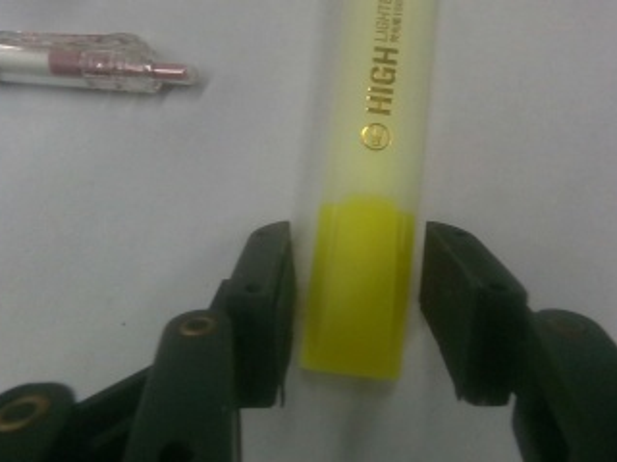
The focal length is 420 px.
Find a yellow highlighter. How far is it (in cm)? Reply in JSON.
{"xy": [361, 256], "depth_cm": 9.9}
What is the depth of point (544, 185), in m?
0.119
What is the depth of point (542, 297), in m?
0.113
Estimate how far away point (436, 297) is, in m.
0.087
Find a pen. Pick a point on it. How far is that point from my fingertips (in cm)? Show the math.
Where the fingertips would meet: pixel (354, 258), depth ≈ 11.4 cm
Pen: pixel (103, 62), depth ≈ 11.3 cm
Ahead = object depth - fingertip depth = 11.3 - 11.4 = -0.1 cm
Right of the fingertips ≈ -6.8 cm
Down from the fingertips ≈ -5.3 cm
Distance = √(ahead² + right² + down²) = √((-0.1)² + (-6.8)² + (-5.3)²) = 8.6 cm
